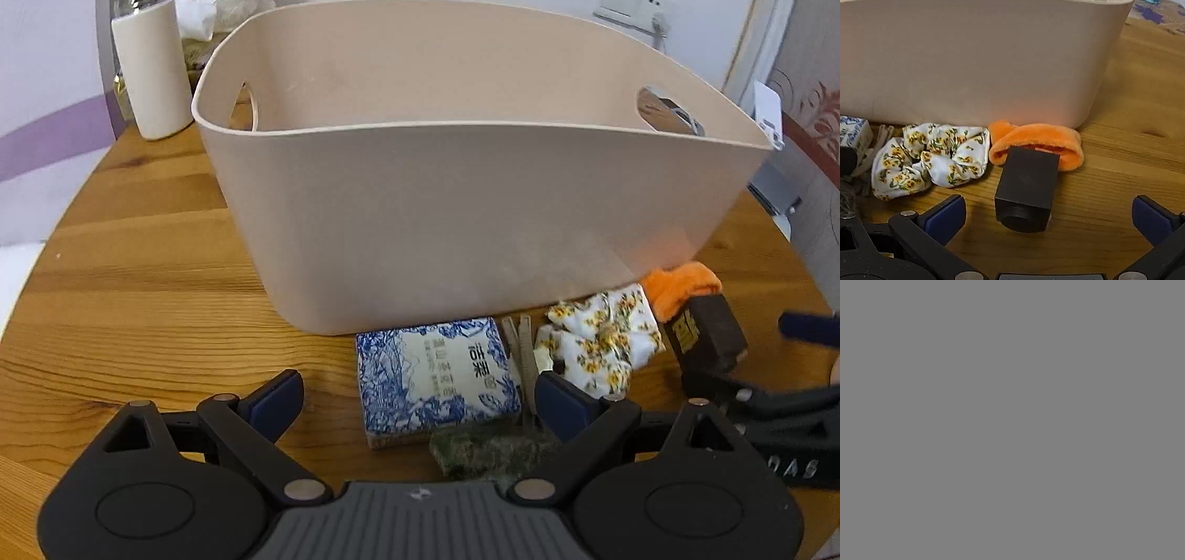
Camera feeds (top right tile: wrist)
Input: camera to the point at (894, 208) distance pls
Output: 6.9 inches
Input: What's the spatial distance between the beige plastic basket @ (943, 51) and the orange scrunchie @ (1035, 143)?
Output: 3.2 inches
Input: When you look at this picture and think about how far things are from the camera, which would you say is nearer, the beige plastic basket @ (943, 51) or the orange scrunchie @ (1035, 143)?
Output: the beige plastic basket
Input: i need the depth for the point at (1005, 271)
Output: 6.0 inches
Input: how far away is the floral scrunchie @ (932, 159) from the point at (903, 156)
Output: 0.9 inches
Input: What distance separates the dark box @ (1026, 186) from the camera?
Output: 6.0 inches
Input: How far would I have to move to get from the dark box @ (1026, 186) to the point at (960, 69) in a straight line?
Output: 3.1 inches
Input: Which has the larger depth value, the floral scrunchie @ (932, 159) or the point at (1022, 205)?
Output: the floral scrunchie @ (932, 159)
